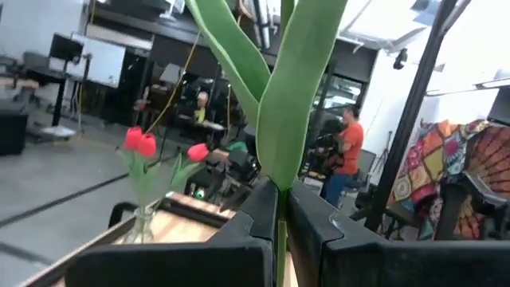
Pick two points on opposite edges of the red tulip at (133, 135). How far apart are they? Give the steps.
Actual span ≈ 5.0 cm
Endpoints: (129, 149), (136, 126)
Span in pixels = √((136 - 129)² + (149 - 126)²) = 24 px
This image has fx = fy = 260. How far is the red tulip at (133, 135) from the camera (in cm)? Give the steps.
Distance = focal length · actual span / span in pixels = 260 · 5.0 / 24 = 54.2 cm
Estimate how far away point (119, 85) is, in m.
4.973
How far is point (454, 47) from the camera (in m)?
3.296
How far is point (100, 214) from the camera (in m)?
2.348
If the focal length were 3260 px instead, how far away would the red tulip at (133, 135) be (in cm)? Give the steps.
Distance = focal length · actual span / span in pixels = 3260 · 5.0 / 24 = 679.2 cm
